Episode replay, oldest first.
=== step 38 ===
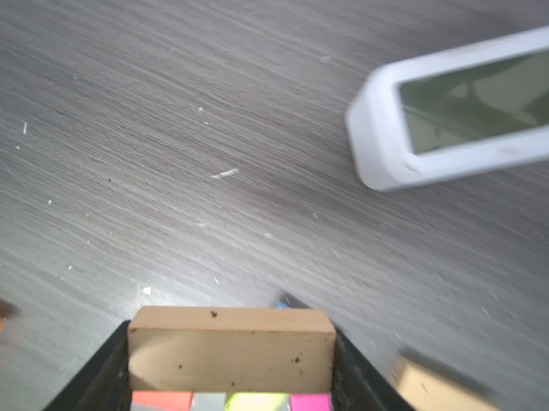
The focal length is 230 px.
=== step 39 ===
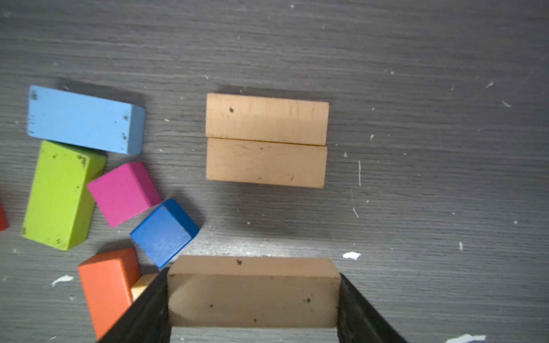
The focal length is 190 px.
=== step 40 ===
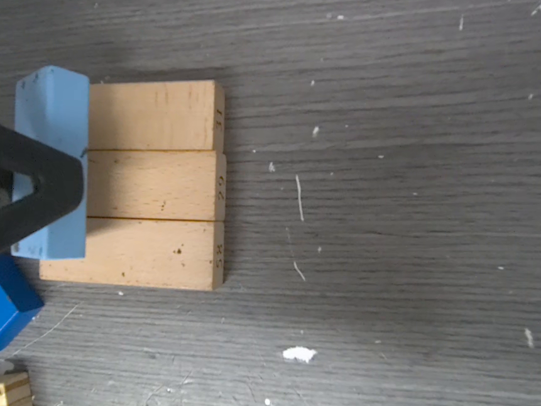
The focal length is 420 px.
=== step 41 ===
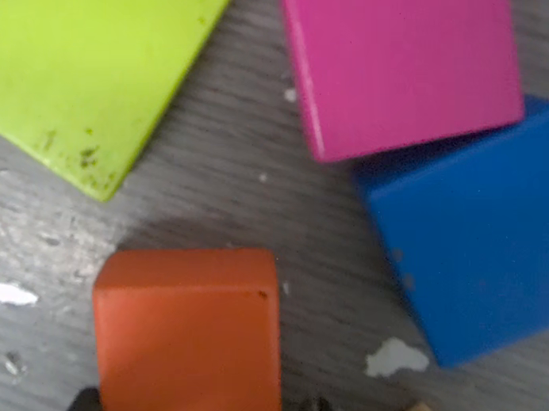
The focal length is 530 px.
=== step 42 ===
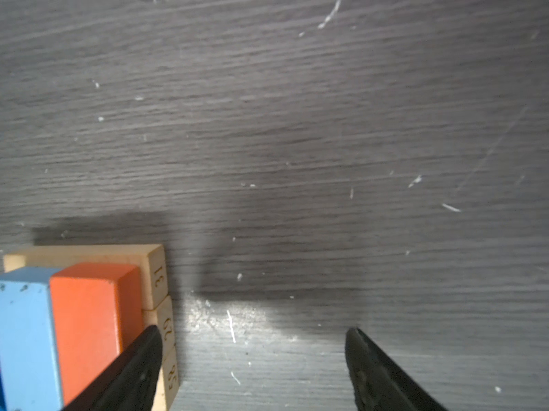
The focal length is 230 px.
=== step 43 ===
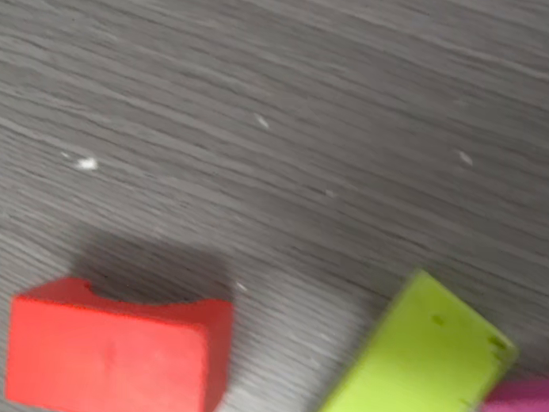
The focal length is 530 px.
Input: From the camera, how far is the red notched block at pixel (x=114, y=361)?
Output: ~0.146 m
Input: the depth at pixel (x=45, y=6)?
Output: ~0.177 m
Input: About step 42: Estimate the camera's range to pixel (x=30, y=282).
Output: ~0.087 m
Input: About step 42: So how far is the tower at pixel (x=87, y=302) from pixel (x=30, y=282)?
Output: ~0.026 m
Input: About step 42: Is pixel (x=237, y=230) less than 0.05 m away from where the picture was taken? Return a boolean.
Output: false
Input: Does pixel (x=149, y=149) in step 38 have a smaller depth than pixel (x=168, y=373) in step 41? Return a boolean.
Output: false
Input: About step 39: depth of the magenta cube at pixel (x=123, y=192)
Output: ~0.121 m
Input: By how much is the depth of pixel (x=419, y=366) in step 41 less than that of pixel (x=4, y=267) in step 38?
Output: 0.079 m
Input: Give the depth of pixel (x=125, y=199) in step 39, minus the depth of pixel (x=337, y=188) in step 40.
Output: -0.039 m
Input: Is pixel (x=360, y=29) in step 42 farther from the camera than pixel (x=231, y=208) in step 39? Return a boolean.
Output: false
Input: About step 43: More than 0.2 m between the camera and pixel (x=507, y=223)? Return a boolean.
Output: false
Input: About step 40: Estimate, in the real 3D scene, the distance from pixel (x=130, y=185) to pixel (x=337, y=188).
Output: ~0.080 m
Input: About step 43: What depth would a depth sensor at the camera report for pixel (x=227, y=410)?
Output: ~0.170 m
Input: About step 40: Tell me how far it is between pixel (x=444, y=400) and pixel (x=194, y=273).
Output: ~0.101 m
